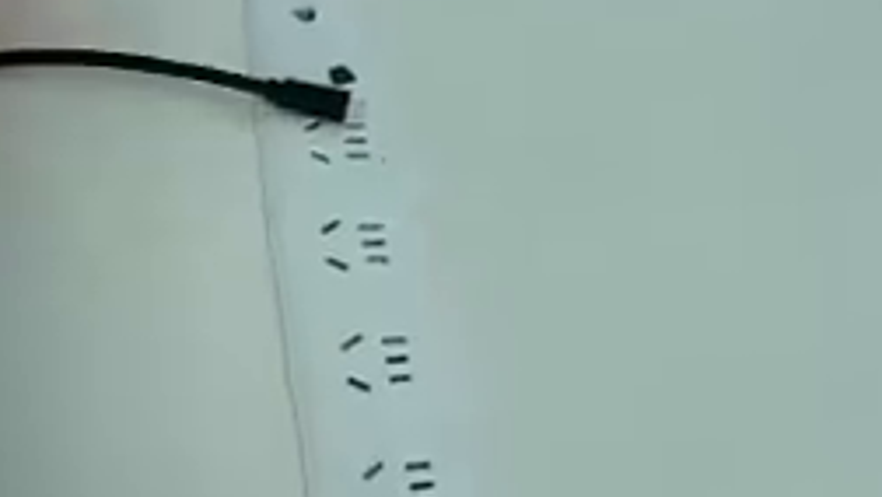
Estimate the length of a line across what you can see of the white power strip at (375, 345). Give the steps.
Physical size ≈ 5.2 cm
Edges: (288, 360), (436, 336)
Apparent size = √((436 - 288)² + (360 - 336)²) = 150 px
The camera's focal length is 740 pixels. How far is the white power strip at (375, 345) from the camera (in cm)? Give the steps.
Distance = focal length × physical size / apparent size = 740 × 5.2 / 150 = 25.7 cm
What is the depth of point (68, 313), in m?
0.220
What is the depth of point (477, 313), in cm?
26.5
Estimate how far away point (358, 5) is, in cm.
30.7
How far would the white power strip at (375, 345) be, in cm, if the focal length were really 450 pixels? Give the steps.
Distance = focal length × physical size / apparent size = 450 × 5.2 / 150 = 15.6 cm
